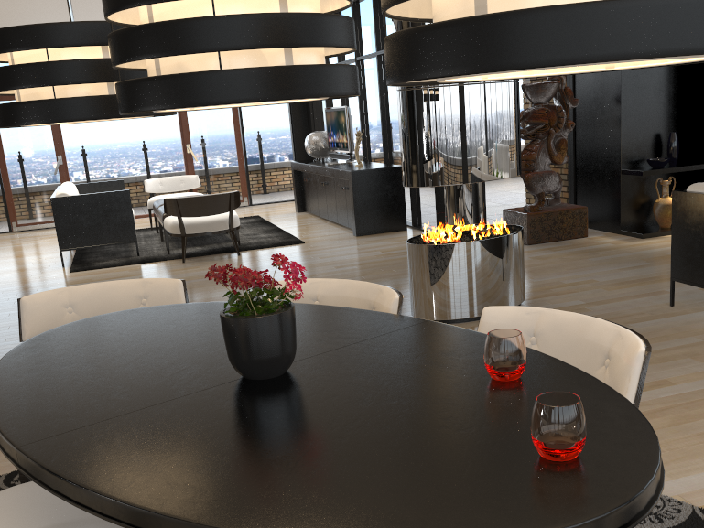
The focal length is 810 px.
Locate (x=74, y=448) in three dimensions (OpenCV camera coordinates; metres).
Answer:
(-0.56, 0.38, 1.63)

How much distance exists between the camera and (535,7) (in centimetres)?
92

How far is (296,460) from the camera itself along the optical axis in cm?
148

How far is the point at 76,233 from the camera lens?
8.79 meters

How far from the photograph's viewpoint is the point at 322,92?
5.51ft

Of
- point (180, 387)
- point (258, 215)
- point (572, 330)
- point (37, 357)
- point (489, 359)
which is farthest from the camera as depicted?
point (258, 215)

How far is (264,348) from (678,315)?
380 centimetres

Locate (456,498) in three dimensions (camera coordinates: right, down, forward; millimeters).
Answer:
(169, 379, 1278)

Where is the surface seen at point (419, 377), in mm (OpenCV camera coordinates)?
(159, 267, 1883)

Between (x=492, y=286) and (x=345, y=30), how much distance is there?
3.67m

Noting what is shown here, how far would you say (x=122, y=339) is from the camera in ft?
8.12

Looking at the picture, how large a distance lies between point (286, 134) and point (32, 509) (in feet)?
38.6

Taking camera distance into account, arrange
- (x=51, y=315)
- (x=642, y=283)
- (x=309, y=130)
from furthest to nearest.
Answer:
(x=309, y=130) > (x=642, y=283) > (x=51, y=315)

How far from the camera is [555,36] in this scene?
3.02 feet

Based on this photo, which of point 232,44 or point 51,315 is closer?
point 232,44

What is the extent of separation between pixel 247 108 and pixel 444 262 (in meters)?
8.83

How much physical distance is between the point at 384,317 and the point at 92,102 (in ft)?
3.38

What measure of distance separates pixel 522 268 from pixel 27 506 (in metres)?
3.95

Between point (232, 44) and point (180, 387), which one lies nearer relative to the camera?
point (232, 44)

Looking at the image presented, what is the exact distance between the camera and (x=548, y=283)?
6.15m

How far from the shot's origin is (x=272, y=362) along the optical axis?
1936 mm

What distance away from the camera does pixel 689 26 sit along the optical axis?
0.91 metres

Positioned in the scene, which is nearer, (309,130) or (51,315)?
(51,315)
